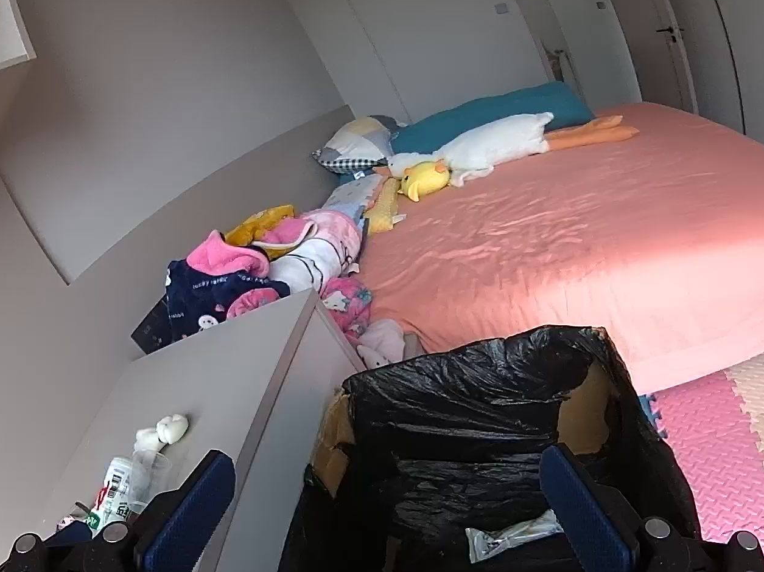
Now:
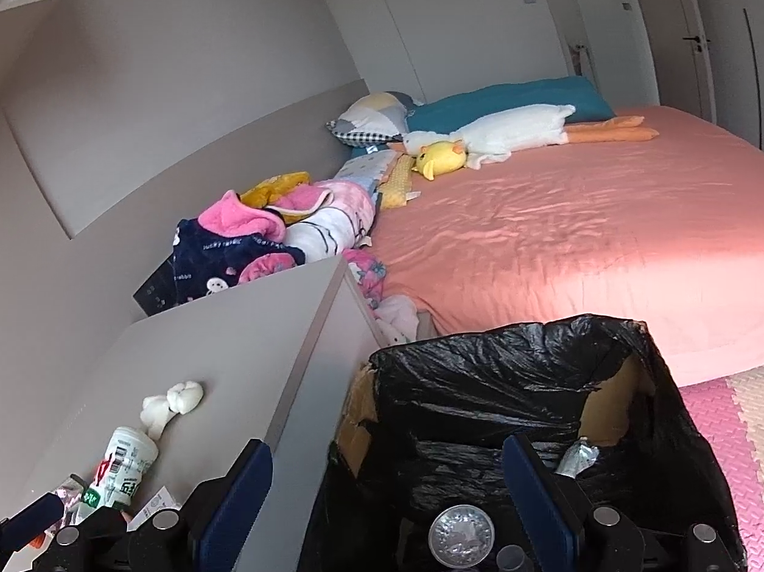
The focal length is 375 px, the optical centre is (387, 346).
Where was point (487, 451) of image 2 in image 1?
[468, 466]
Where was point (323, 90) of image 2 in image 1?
[307, 120]
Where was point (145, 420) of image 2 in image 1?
[139, 451]
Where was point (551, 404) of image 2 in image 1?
[523, 416]
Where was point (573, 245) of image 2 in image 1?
[554, 254]
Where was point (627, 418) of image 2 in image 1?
[605, 424]
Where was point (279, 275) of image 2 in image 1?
[262, 309]
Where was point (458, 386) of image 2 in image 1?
[429, 406]
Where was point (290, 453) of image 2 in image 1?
[263, 476]
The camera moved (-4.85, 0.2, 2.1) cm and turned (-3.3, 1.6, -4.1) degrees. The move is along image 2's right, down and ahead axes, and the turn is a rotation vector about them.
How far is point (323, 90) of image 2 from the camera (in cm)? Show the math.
Match in image 1: (307, 120)
Lens distortion: too large to triangulate
Estimated depth ≈ 162.0 cm
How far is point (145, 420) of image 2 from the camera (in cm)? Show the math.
Match in image 1: (139, 451)
Lens distortion: too large to triangulate
Estimated depth ≈ 30.7 cm
